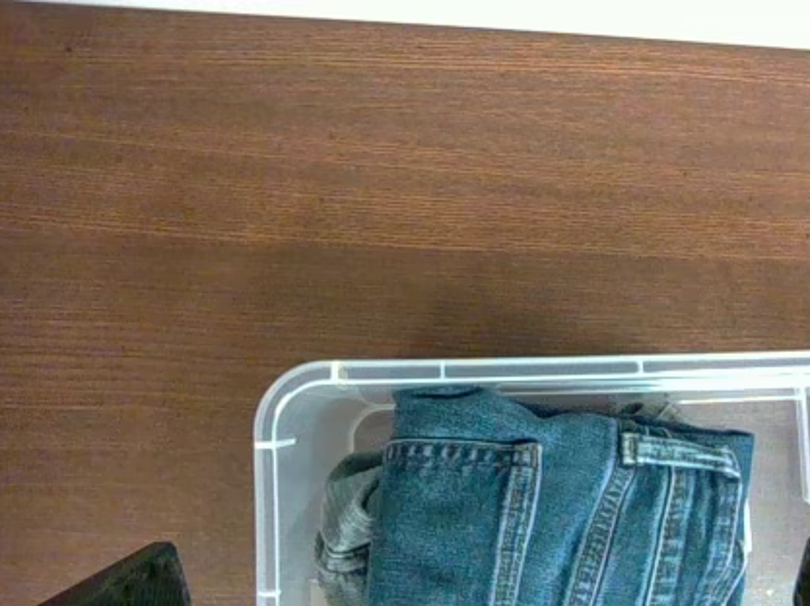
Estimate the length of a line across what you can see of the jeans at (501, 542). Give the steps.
Physical size: about 19.3 cm
Edges: (321, 540), (743, 545)
Size in the image = sqrt((743 - 321)^2 + (545 - 540)^2) = 422 px
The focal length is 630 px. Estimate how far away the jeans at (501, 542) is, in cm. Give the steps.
Depth = focal length * physical size / size in the image = 630 * 19.3 / 422 = 28.8 cm
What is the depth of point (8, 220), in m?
0.381
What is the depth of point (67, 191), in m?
0.385
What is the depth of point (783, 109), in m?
0.426
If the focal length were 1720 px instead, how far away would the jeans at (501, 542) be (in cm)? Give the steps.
Depth = focal length * physical size / size in the image = 1720 * 19.3 / 422 = 78.7 cm
